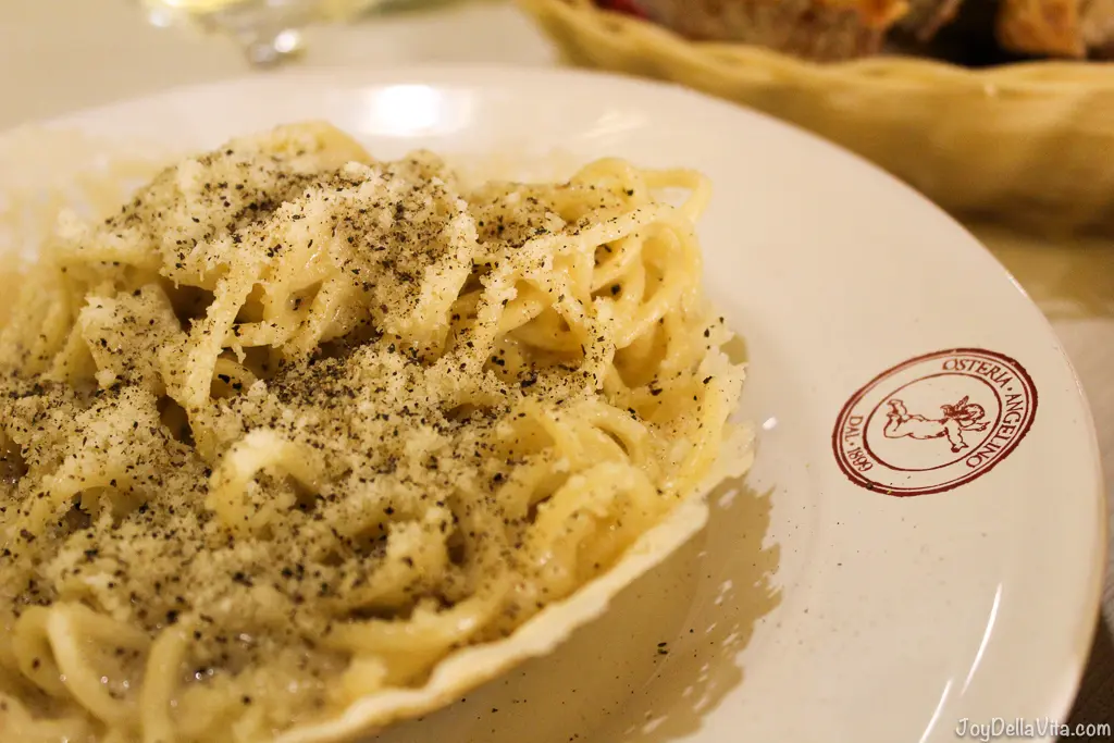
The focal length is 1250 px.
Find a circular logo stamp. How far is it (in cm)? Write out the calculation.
Location: (935, 422)
Opposite edges: (837, 458), (1032, 386)
Apparent size = √((1032 - 837)² + (458 - 386)²) = 208 px
Real size ≈ 4.1 cm
Distance from the camera = focal length × real size / apparent size = 1250 × 4.1 / 208 = 24.6 cm
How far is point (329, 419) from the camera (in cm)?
23.9
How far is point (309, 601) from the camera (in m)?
0.220
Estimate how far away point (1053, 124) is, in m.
0.316
